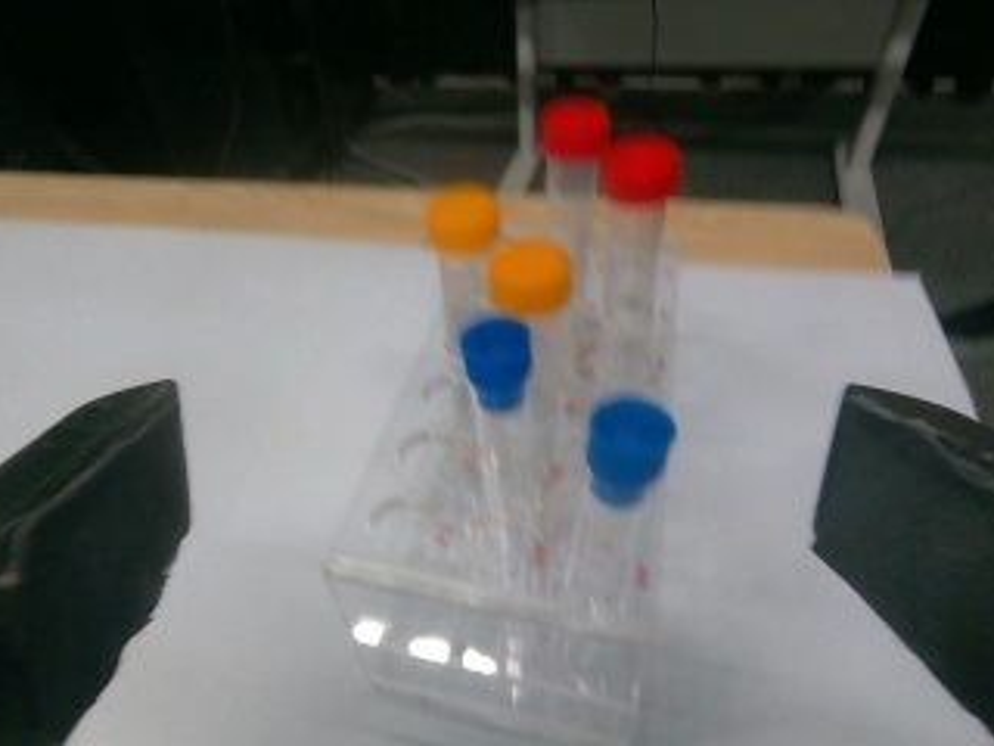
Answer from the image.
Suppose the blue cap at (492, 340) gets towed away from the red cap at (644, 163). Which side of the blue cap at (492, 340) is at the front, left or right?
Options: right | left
left
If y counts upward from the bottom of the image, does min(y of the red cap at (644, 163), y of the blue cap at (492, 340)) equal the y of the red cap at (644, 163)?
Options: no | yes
no
